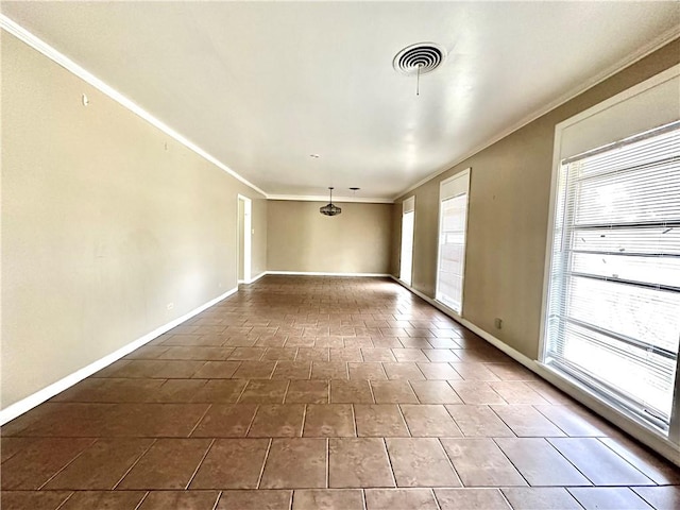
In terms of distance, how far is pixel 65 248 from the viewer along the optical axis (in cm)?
227

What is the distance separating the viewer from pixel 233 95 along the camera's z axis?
8.66ft

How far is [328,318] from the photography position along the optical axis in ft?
15.0

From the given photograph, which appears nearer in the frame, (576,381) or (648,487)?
(648,487)

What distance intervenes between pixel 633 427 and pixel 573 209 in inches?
63.1

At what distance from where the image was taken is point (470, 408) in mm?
2203

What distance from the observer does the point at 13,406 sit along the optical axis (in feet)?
6.33

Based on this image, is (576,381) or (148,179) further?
(148,179)

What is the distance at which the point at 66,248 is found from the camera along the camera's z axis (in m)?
2.28

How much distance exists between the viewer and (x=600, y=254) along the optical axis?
7.38ft

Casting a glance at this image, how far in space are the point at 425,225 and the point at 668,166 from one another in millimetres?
4531

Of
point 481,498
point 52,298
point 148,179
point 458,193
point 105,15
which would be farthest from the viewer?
point 458,193

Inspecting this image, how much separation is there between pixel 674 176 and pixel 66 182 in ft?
13.5

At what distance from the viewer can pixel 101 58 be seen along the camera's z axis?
7.14 feet

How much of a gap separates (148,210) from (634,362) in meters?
4.46

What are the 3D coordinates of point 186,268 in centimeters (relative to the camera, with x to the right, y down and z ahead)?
(-219, 19, 422)

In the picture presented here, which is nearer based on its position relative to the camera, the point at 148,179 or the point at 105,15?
the point at 105,15

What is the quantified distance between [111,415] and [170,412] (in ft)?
1.23

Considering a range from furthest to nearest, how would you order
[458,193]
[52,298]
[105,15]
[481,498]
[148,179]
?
[458,193] → [148,179] → [52,298] → [105,15] → [481,498]

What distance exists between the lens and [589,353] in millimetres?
2332

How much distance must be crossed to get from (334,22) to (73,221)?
241 centimetres

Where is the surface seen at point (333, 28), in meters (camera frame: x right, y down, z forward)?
(-0.04, -1.35, 1.77)

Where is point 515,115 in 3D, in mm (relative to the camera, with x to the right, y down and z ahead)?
(1753, -1392, 2957)
